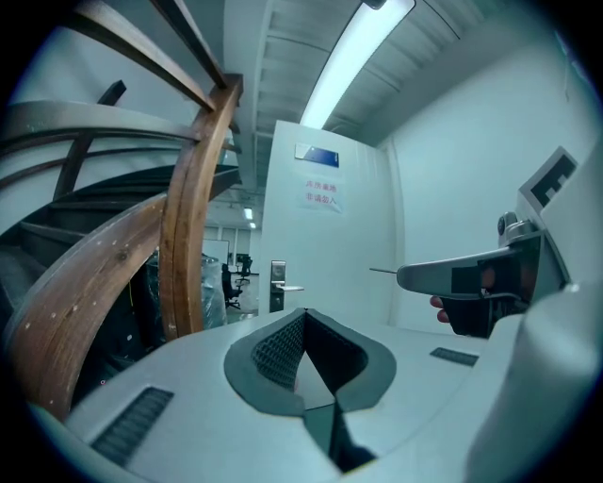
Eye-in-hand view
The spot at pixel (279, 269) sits 67.4 cm from the camera.
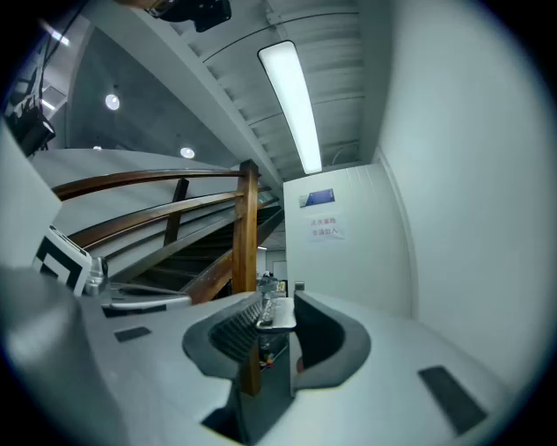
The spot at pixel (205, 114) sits 76.7 cm from the camera.
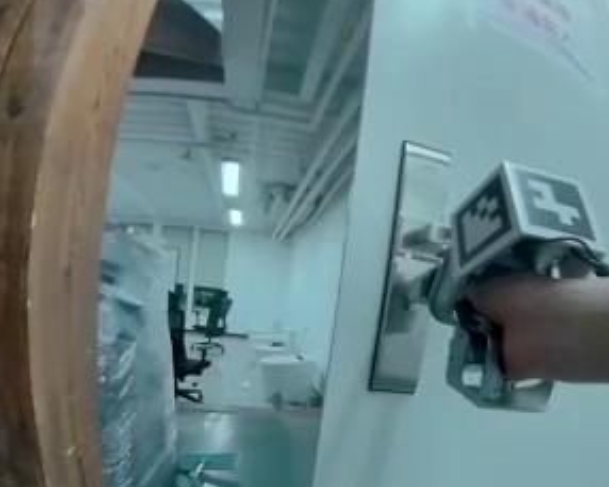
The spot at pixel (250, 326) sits 347.3 cm from the camera.
